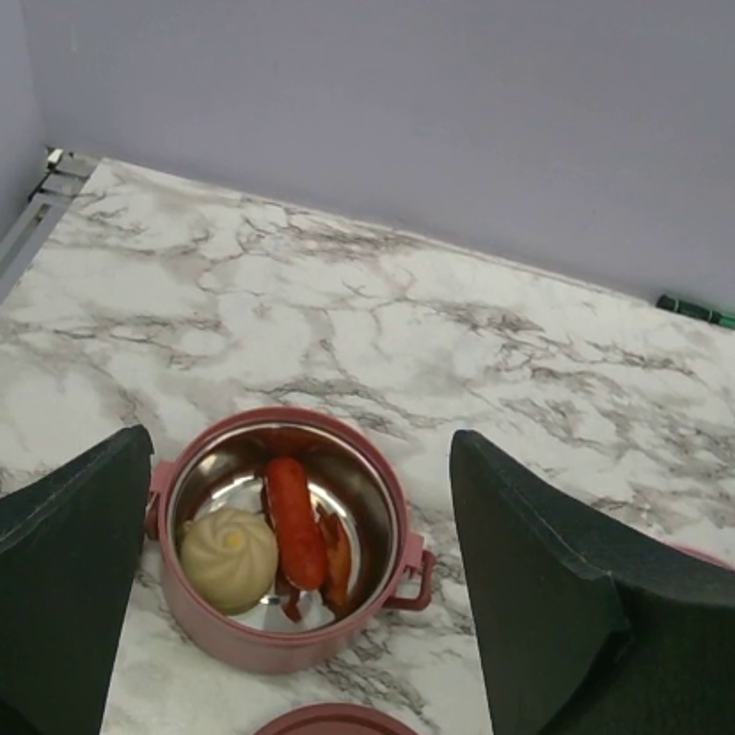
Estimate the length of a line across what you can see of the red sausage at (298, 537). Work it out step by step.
Physical size ≈ 8.8 cm
Opposite edges: (281, 457), (310, 590)
Apparent size = sqrt((310 - 281)^2 + (590 - 457)^2) = 136 px
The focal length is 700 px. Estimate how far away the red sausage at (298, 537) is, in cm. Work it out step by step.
Depth = focal length * physical size / apparent size = 700 * 8.8 / 136 = 45.3 cm
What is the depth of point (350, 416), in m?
0.530
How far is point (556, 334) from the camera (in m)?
0.627
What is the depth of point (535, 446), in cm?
54.4
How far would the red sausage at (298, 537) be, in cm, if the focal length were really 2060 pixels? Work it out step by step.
Depth = focal length * physical size / apparent size = 2060 * 8.8 / 136 = 133.3 cm
